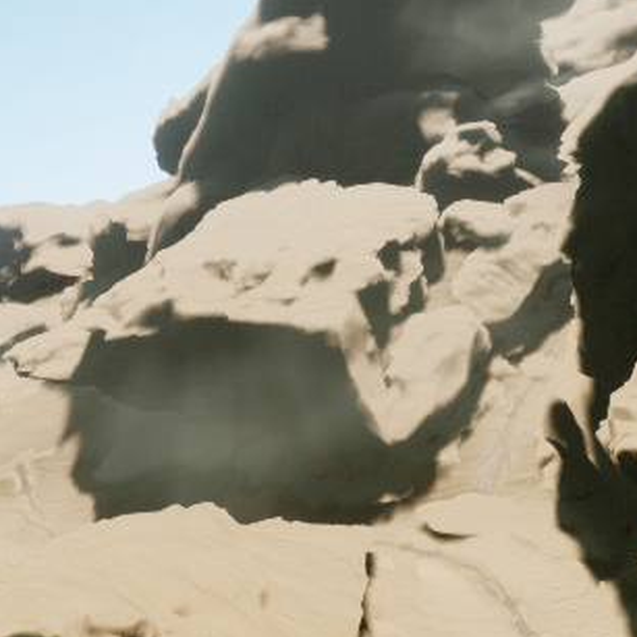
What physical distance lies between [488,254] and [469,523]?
22289mm

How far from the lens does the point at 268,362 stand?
152 ft

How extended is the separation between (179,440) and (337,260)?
22.1 meters

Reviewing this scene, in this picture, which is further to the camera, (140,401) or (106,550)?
(140,401)

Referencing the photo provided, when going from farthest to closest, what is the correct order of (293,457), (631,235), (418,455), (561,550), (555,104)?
(555,104) > (293,457) > (418,455) > (561,550) > (631,235)

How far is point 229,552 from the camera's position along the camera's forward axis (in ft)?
88.7

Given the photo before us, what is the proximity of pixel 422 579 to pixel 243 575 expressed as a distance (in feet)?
33.2

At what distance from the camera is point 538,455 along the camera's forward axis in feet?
126

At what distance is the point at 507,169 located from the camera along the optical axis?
59691 millimetres

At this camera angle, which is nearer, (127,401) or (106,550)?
(106,550)

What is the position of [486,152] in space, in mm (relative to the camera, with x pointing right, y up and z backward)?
(15697, 15888, -60943)

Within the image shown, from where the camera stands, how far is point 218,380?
1940 inches

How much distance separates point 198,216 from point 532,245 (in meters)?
39.7

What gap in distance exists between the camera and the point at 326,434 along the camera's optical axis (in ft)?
140

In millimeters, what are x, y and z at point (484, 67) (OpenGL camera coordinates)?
(19551, 29892, -75117)

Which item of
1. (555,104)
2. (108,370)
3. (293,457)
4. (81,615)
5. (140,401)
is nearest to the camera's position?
(81,615)

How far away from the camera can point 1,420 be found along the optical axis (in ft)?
261

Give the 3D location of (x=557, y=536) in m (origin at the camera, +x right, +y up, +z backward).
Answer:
(11.09, -9.76, -33.46)

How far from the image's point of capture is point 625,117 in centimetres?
2490

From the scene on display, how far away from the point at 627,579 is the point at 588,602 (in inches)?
73.2

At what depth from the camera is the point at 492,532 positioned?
3560 centimetres

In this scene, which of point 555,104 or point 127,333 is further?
point 555,104

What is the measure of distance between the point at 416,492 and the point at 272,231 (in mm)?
25742
